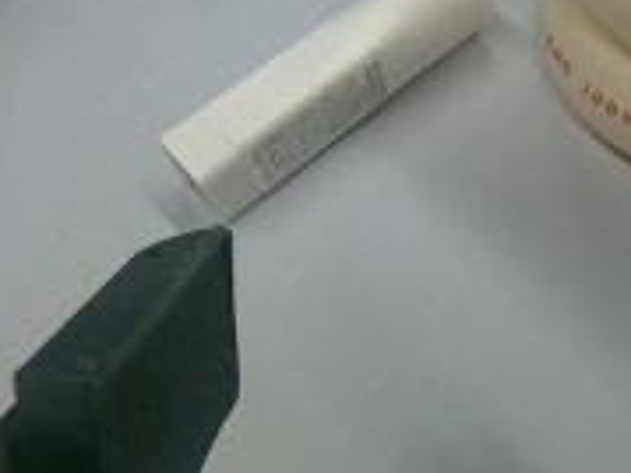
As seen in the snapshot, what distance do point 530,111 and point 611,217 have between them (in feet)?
0.121

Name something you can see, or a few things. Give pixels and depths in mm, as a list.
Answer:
- tube (329, 79): 180 mm

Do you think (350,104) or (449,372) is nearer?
(449,372)

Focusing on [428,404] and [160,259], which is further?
[428,404]

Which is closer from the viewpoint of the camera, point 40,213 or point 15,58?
point 40,213

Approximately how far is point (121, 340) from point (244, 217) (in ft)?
0.379

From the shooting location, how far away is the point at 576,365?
0.153 metres

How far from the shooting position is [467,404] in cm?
15.4

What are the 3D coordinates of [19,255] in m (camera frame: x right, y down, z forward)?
(-0.071, 0.005, 0.197)

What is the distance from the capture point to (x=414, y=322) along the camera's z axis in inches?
6.52

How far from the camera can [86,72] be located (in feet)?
0.749

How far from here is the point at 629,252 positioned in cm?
16.3

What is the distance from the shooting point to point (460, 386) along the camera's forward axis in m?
0.156

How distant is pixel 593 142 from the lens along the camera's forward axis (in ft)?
0.592

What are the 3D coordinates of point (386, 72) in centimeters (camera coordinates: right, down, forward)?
(1.8, -4.0, 18.6)

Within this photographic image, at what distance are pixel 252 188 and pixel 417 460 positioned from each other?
0.074m

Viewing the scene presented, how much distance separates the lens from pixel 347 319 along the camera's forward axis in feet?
0.557

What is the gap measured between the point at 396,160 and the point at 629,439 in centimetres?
8.5
